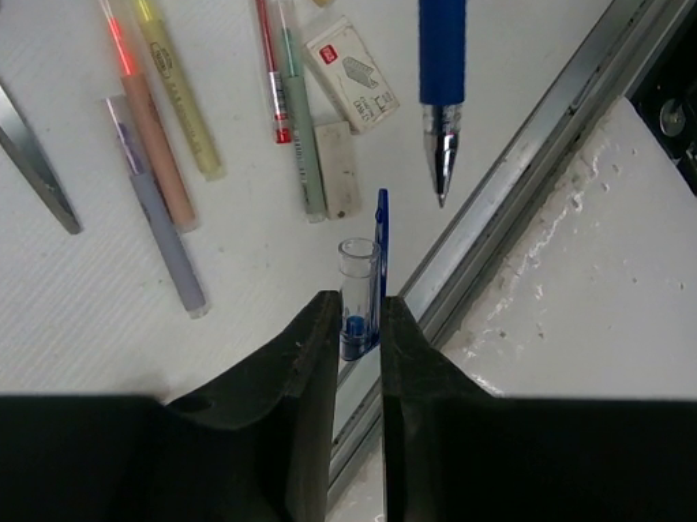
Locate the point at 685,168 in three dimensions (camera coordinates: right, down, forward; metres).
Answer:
(0.277, -0.076, 0.418)

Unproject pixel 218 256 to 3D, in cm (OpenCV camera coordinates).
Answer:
(-7.0, -0.2, 29.5)

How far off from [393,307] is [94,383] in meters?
0.216

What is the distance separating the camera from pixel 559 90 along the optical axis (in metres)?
0.362

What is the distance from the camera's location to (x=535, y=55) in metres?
0.347

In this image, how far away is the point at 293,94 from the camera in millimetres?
285

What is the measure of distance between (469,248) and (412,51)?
0.440ft

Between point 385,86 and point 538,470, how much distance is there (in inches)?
11.37

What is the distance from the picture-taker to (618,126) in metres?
0.385

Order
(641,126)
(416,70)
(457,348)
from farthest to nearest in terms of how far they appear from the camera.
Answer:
(641,126) > (457,348) > (416,70)

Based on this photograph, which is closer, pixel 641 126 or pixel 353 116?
pixel 353 116

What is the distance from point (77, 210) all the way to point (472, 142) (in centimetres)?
23.2

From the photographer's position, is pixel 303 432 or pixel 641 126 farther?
pixel 641 126

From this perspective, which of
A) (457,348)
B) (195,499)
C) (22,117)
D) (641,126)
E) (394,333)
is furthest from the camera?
(641,126)

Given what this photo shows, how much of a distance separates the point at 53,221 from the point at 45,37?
8.5 cm

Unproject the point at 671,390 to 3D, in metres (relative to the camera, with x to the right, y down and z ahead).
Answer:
(0.293, 0.118, 0.468)

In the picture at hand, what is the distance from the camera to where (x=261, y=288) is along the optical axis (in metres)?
0.307

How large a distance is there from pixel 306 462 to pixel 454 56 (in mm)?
83

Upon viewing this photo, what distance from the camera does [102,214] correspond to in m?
0.269

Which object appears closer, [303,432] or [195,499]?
[195,499]

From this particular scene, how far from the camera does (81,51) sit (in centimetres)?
25.2

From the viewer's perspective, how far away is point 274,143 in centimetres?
29.4

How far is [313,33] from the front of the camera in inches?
11.36
